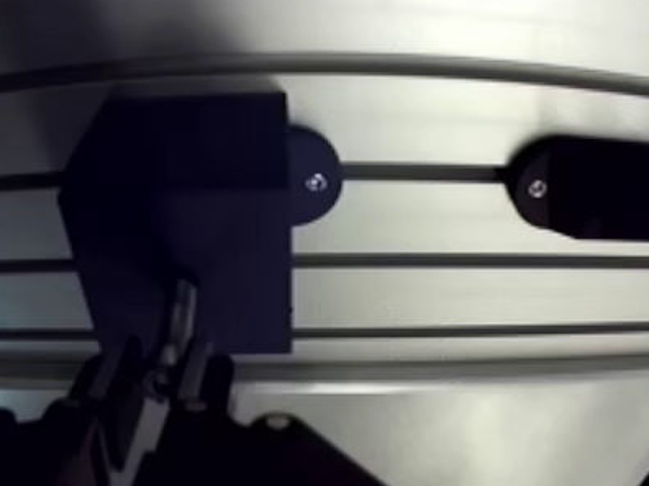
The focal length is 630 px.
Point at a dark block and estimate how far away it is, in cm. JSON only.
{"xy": [176, 179], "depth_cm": 19.5}
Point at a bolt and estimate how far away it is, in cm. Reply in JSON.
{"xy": [536, 190], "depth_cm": 25.3}
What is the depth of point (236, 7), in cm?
21.3
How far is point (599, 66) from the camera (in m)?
0.221
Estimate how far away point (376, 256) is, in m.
0.301
